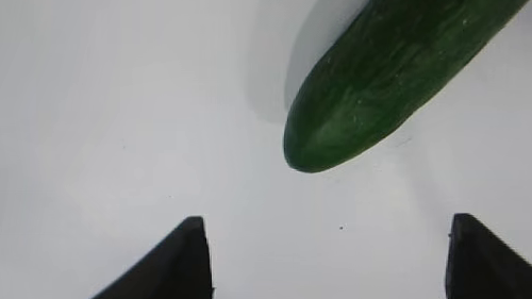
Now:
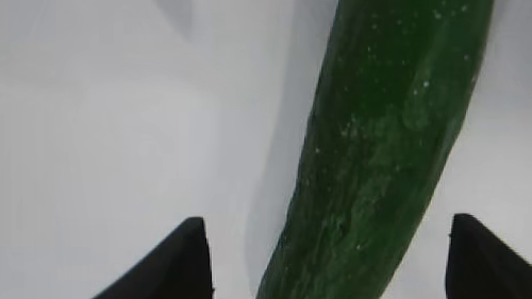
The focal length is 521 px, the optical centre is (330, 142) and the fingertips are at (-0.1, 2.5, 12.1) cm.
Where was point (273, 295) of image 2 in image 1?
[343, 65]
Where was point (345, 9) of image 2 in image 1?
out of view
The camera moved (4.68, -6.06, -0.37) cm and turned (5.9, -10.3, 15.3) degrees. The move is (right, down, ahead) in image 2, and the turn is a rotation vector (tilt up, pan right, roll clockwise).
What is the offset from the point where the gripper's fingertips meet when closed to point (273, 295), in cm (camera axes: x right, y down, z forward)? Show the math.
Match in image 1: (343, 65)
Lens distortion: small
With the camera's turn undone = (343, 65) rotated by (-5.9, 10.3, -15.3) degrees = (422, 105)
Disparity in y = 105 - 295 = -190 px
Pixels from centre = 105 - 142 = -37 px
Depth = (focal length * move down - pixels from centre * move ahead) / disparity = (521 * (-6.06) - (-37) * (-0.37)) / (-190) = (-3157.26 - 13.69) / (-190) = -3170.95 / (-190) = 16.7 cm
Right of the camera = (x - centre x) * depth / focal length = (273 - 330) * 16.7 / 521 = -1.8 cm
Down from the camera = (y - centre y) * depth / focal length = (295 - 142) * 16.7 / 521 = 4.9 cm
From the fingertips = (right, down, depth) - fingertips = (-1.8, 4.9, 16.7) - (-0.1, 2.5, 12.1) = (-1.7, 2.4, 4.6) cm
Would the fingertips close on that exact spot? no
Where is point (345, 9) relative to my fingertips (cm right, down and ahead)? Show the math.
Match in image 1: out of view, so can't triangulate
Depth by eye: about 13.4 cm
Right of the camera = (x - centre x) * depth / focal length = (345 - 330) * 13.4 / 521 = 0.4 cm
Down from the camera = (y - centre y) * depth / focal length = (9 - 142) * 13.4 / 521 = -3.4 cm
From the fingertips = (right, down, depth) - fingertips = (0.4, -3.4, 13.4) - (-0.1, 2.5, 12.1) = (0.5, -5.9, 1.3) cm
Would the fingertips close on that exact spot? no
